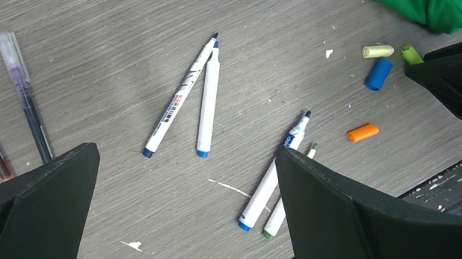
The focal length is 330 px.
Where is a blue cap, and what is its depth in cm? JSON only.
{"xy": [382, 67], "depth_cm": 34.4}
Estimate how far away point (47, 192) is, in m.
0.097
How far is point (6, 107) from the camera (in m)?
0.282
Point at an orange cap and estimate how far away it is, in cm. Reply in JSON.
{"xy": [367, 131], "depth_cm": 35.1}
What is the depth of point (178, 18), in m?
0.306
